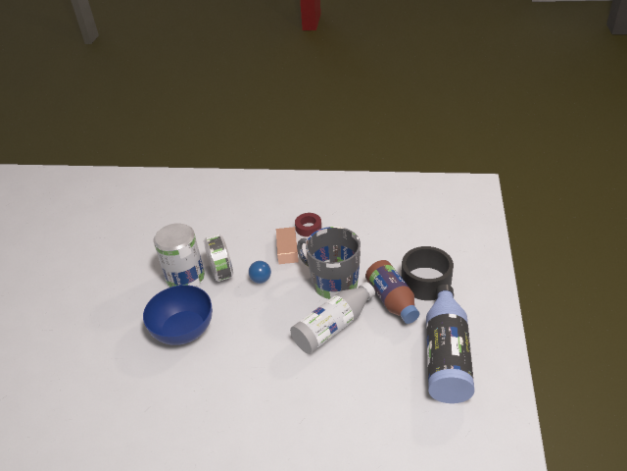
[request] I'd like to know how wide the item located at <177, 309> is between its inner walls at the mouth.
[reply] 5 in
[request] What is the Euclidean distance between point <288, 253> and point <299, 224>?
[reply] 4 in
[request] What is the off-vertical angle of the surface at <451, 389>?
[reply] 0°
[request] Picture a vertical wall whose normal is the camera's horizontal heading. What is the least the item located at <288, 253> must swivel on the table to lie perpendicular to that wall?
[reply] 2°
